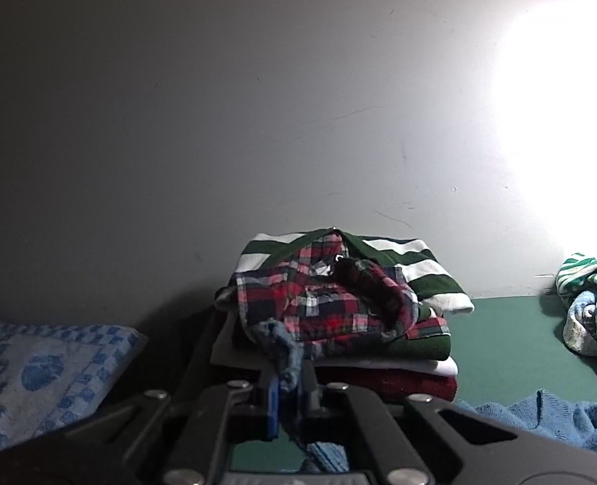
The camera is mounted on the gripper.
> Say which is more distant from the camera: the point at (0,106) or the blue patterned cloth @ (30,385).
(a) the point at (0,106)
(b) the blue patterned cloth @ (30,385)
(a) the point at (0,106)
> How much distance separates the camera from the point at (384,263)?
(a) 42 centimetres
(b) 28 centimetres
(a) 42 centimetres
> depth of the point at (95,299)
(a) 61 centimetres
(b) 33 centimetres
(a) 61 centimetres
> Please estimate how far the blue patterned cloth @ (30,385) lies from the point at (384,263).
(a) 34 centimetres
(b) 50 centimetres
(b) 50 centimetres
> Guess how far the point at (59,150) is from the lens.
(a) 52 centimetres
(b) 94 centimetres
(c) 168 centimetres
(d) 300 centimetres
(a) 52 centimetres
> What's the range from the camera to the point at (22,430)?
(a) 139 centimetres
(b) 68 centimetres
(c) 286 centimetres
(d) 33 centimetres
(d) 33 centimetres
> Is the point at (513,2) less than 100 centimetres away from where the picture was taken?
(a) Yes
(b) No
(a) Yes
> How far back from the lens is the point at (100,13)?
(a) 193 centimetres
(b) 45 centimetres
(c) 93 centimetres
(b) 45 centimetres
